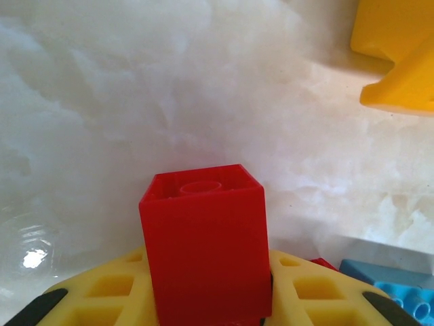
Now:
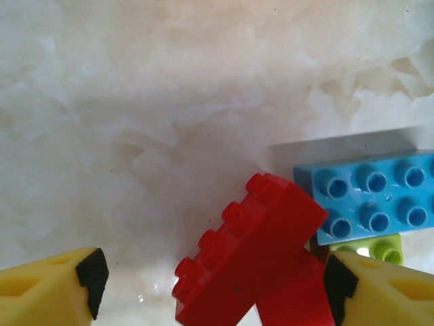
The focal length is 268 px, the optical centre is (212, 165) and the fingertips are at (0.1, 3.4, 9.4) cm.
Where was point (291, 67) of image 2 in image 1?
[380, 171]
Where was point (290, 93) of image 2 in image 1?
[369, 193]
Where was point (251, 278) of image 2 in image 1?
out of view
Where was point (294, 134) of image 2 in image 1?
[356, 231]
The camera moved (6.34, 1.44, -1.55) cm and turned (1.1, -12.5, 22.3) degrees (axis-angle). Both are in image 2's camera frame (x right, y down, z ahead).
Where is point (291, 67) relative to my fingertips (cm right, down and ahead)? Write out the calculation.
Match in image 1: (380, 171)
Lens distortion: small
With the camera's turn undone = (380, 171) rotated by (-1.1, 12.5, -22.3) degrees = (462, 89)
Parallax in x = 462 - 291 = 171 px
Pixels from centre = 462 - 212 = 250 px
Depth = (focal length * move right - pixels from centre * move ahead) / parallax = (268 * 6.34 - 250 * (-1.55)) / 171 = (1699.12 - (-387.5)) / 171 = 2086.62 / 171 = 12.2 cm
Right of the camera = (x - centre x) * depth / focal length = (291 - 212) * 12.2 / 268 = 3.6 cm
Down from the camera = (y - centre y) * depth / focal length = (67 - 165) * 12.2 / 268 = -4.5 cm
From the fingertips = (right, down, depth) - fingertips = (3.6, -4.5, 12.2) - (0.1, 3.4, 9.4) = (3.5, -7.9, 2.8) cm
Would closing now pinch that exact spot? no
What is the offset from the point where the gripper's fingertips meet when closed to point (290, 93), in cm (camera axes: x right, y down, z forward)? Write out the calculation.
Match in image 1: (369, 193)
Lens distortion: small
With the camera's turn undone = (369, 193) rotated by (-1.1, 12.5, -22.3) degrees = (459, 118)
Parallax in x = 459 - 290 = 169 px
Pixels from centre = 459 - 212 = 247 px
Depth = (focal length * move right - pixels from centre * move ahead) / parallax = (268 * 6.34 - 247 * (-1.55)) / 169 = (1699.12 - (-382.85)) / 169 = 2081.97 / 169 = 12.3 cm
Right of the camera = (x - centre x) * depth / focal length = (290 - 212) * 12.3 / 268 = 3.6 cm
Down from the camera = (y - centre y) * depth / focal length = (93 - 165) * 12.3 / 268 = -3.3 cm
From the fingertips = (right, down, depth) - fingertips = (3.6, -3.3, 12.3) - (0.1, 3.4, 9.4) = (3.5, -6.7, 2.9) cm
Would closing now pinch that exact spot? no
